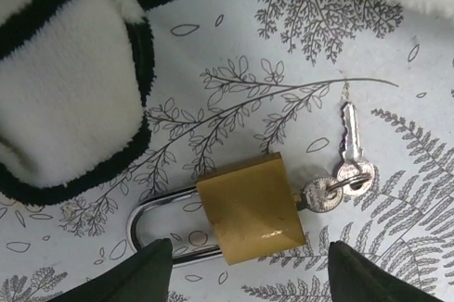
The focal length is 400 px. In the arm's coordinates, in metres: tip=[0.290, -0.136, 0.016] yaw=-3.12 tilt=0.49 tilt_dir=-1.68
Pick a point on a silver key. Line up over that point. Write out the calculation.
Silver key: at (321, 196)
Spot straight below the gripper: (250, 246)
Error right in the image: about 0.027 m
Error up in the image: about 0.015 m
Image right, in the arm's axes = (cos(yaw), sin(yaw)) = (cos(-3.12), sin(-3.12)) = (-1.000, -0.022)
Image up, in the arm's axes = (-sin(yaw), cos(yaw)) = (0.022, -1.000)
Move = error right * image right + error up * image up = 0.027 * (-1.000, -0.022) + 0.015 * (0.022, -1.000) = (-0.027, -0.016) m
Target = tip + move = (0.290, -0.136) + (-0.027, -0.016) = (0.263, -0.152) m
Length of the move = sqrt((-0.027)^2 + (-0.016)^2) = 0.031 m
Lined up already (within 0.02 m)? 0.031 >= 0.02, so no
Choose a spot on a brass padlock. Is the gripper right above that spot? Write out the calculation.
Brass padlock: at (244, 192)
Spot straight below the gripper: (250, 246)
Error right in the image: about -0.003 m
Error up in the image: about 0.022 m
Image right, in the arm's axes = (cos(yaw), sin(yaw)) = (cos(-3.12), sin(-3.12)) = (-1.000, -0.022)
Image up, in the arm's axes = (-sin(yaw), cos(yaw)) = (0.022, -1.000)
Move = error right * image right + error up * image up = -0.003 * (-1.000, -0.022) + 0.022 * (0.022, -1.000) = (0.003, -0.022) m
Target = tip + move = (0.290, -0.136) + (0.003, -0.022) = (0.293, -0.158) m
Length of the move = sqrt(0.003^2 + (-0.022)^2) = 0.022 m
Lined up (within 0.02 m)? 0.022 >= 0.02, so no
